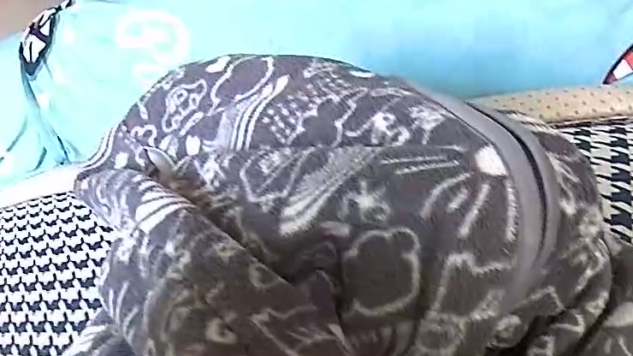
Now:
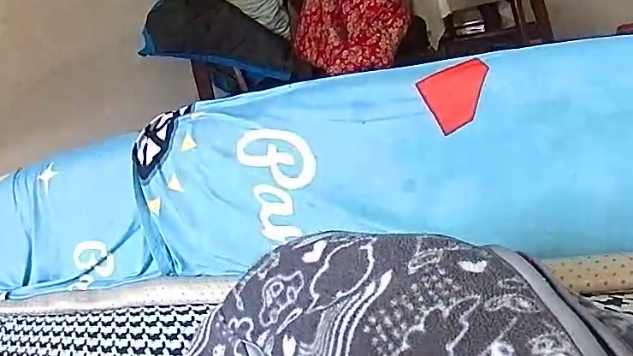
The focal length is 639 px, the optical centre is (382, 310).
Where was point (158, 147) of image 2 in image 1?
[43, 43]
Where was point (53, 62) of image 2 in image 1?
out of view
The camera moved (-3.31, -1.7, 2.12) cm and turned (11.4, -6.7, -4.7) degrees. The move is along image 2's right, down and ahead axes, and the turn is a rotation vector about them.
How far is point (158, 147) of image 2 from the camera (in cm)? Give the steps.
Match in image 1: (43, 43)
Lens distortion: too large to triangulate
Depth ≈ 61.3 cm
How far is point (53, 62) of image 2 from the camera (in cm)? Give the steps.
Match in image 1: out of view, so can't triangulate
Depth ≈ 188.3 cm
